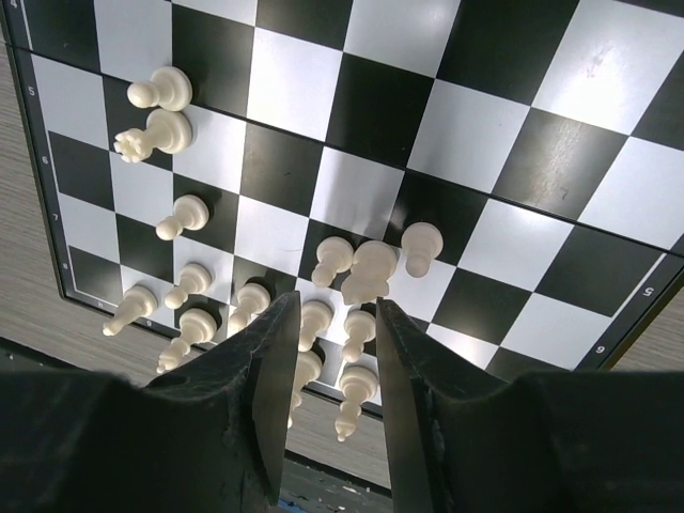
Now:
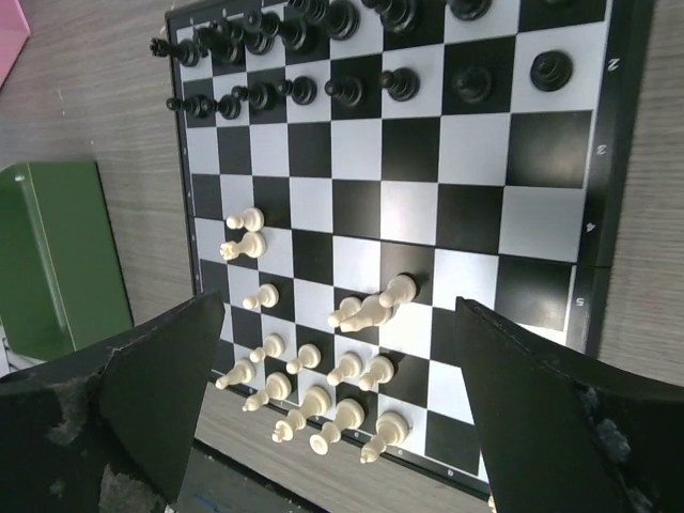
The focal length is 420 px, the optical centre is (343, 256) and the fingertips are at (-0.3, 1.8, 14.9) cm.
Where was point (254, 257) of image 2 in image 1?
[171, 152]
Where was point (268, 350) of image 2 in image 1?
[190, 287]
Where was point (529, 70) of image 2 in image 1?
out of view
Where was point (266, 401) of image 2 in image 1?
[187, 351]
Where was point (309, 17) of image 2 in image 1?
out of view
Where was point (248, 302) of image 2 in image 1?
[166, 228]
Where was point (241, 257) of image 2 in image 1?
[153, 156]
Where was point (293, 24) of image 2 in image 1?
out of view
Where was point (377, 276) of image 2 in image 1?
[387, 216]
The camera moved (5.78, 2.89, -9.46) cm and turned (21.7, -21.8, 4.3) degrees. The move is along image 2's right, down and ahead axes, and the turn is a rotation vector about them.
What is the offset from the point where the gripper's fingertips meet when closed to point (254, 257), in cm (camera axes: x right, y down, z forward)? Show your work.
In image 1: (171, 152)
Lens distortion: small
Corrected for the turn = (171, 152) rotated by (-21.7, 21.8, -4.3) degrees = (342, 323)
Parallax in x = 342 − 254 = 88 px
Pixels from centre = 342 − 343 = -1 px
Depth = (focal length × move right − pixels from centre × move ahead) / parallax = (420 × 5.78 − (-1) × (-9.46)) / 88 = (2427.6 − 9.46) / 88 = 2418.14 / 88 = 27.5 cm
Right of the camera = (x − centre x) × depth / focal length = (254 − 343) × 27.5 / 420 = -5.8 cm
Down from the camera = (y − centre y) × depth / focal length = (257 − 256) × 27.5 / 420 = 0.1 cm
From the fingertips = (right, down, depth) − fingertips = (-5.8, 0.1, 27.5) − (-0.3, 1.8, 14.9) = (-5.5, -1.7, 12.6) cm
Would the fingertips close on that exact spot? no
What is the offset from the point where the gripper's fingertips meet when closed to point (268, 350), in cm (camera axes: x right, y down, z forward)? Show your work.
In image 1: (190, 287)
Lens distortion: small
Corrected for the turn = (190, 287) rotated by (-21.7, 21.8, -4.3) degrees = (360, 460)
Parallax in y = 460 − 350 = 110 px
Pixels from centre = 460 − 256 = 204 px
Depth = (focal length × move down − pixels from centre × move ahead) / parallax = (420 × 2.89 − 204 × (-9.46)) / 110 = (1213.8 − (-1929.84)) / 110 = 3143.64 / 110 = 28.6 cm
Right of the camera = (x − centre x) × depth / focal length = (268 − 343) × 28.6 / 420 = -5.1 cm
Down from the camera = (y − centre y) × depth / focal length = (350 − 256) × 28.6 / 420 = 6.4 cm
From the fingertips = (right, down, depth) − fingertips = (-5.1, 6.4, 28.6) − (-0.3, 1.8, 14.9) = (-4.8, 4.6, 13.7) cm
Would the fingertips close on that exact spot? no
